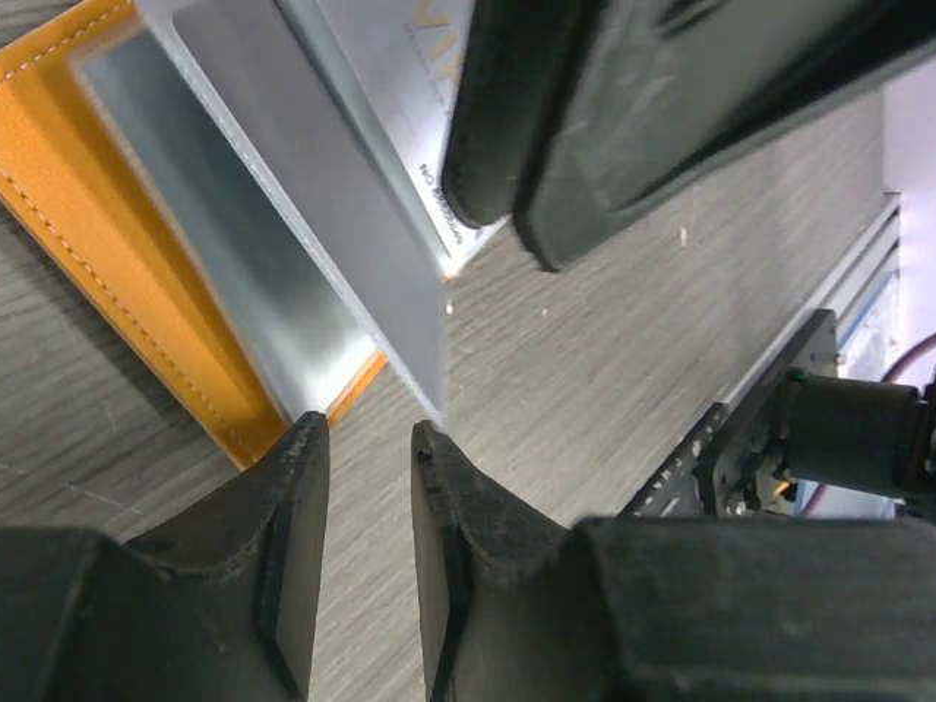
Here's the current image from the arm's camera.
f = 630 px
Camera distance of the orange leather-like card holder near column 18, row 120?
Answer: about 10.6 centimetres
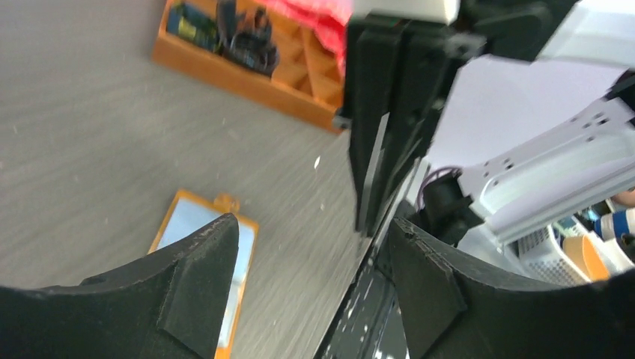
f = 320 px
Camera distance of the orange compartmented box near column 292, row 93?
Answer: about 53.6 centimetres
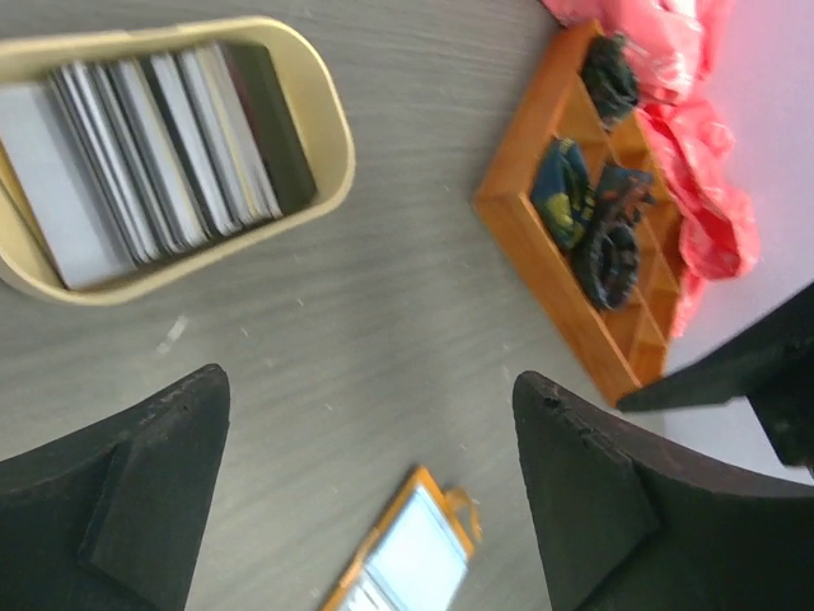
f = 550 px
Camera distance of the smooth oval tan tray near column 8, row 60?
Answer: about 20.5 centimetres
